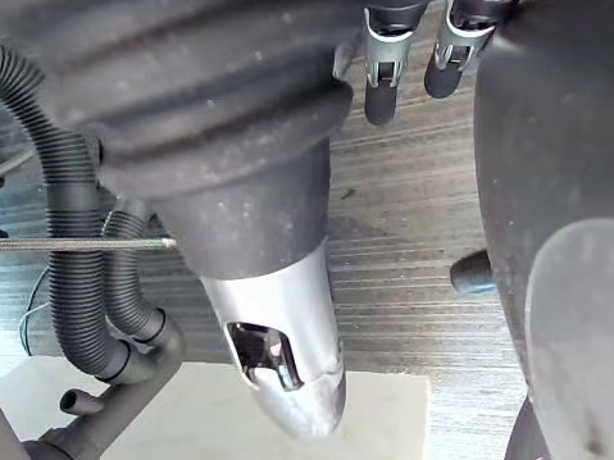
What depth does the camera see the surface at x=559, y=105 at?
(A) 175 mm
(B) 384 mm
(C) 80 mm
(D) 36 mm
C
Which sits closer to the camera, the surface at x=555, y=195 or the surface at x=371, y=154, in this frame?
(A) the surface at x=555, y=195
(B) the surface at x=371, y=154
A
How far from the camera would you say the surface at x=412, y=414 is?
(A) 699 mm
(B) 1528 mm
A
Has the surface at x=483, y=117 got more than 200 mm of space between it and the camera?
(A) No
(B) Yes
A
